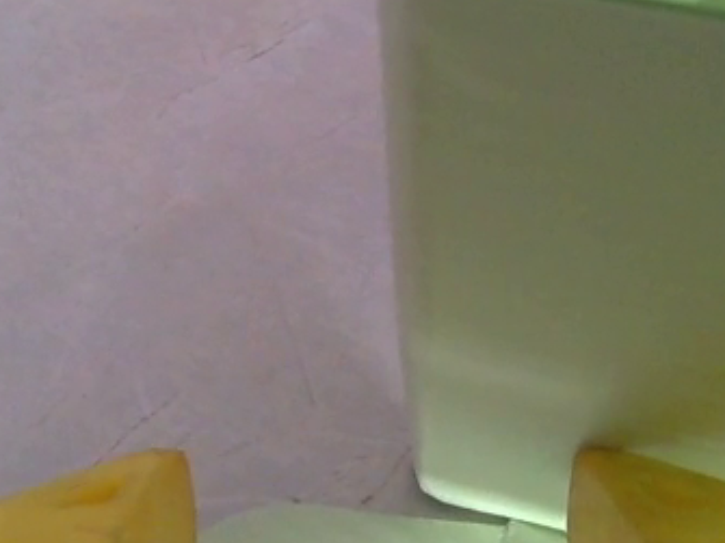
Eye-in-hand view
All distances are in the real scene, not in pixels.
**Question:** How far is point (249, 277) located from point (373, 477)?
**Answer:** 40 mm

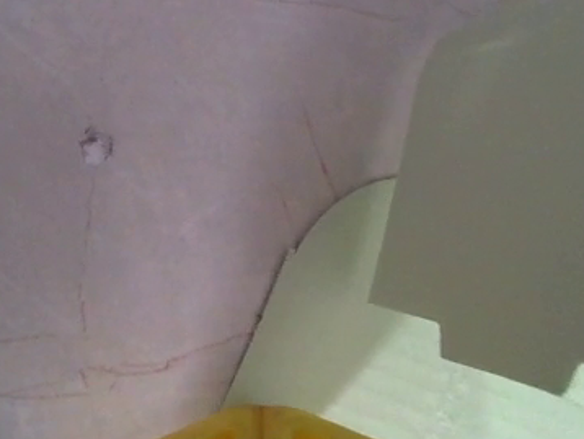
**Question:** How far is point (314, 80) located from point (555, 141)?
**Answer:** 37 mm

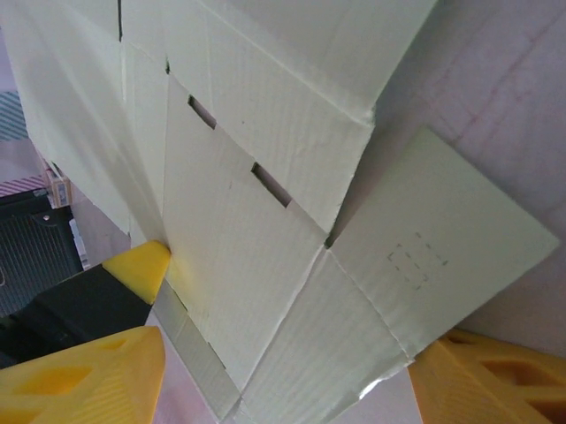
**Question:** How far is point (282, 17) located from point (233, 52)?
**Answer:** 25 mm

